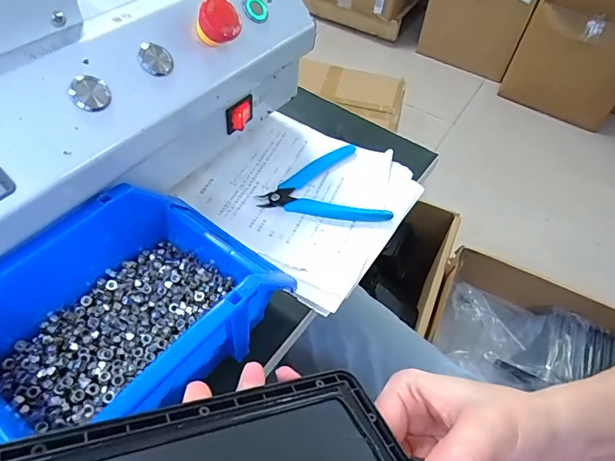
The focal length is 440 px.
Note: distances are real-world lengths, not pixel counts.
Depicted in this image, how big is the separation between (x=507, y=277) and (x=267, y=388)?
89.5 centimetres

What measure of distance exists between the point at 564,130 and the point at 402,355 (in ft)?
6.383

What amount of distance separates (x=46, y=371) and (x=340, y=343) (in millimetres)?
264

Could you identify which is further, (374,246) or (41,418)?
(374,246)

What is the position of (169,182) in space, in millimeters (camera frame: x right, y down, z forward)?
(-119, -41, 378)

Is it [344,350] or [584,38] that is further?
[584,38]

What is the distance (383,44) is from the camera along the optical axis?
2.321 meters

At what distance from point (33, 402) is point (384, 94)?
4.757ft

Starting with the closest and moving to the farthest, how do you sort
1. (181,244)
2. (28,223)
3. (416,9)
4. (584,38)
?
(28,223) < (181,244) < (584,38) < (416,9)

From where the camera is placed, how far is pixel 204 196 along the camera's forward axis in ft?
1.277

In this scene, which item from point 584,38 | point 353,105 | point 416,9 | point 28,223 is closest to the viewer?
point 28,223

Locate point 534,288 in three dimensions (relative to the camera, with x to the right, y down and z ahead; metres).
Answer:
(0.499, 0.128, 0.965)

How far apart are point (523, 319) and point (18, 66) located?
1.037 metres

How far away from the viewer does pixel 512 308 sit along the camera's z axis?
101.0cm

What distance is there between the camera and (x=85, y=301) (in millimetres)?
292

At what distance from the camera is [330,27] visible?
2.449m

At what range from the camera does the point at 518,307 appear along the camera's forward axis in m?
1.013

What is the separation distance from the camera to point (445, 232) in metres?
1.049

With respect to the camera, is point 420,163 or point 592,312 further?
point 592,312

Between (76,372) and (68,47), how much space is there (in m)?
0.190

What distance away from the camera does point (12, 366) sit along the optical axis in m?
0.264

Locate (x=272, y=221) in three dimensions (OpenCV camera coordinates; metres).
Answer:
(-0.030, -0.007, 0.376)

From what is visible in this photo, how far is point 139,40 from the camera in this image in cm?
27.9
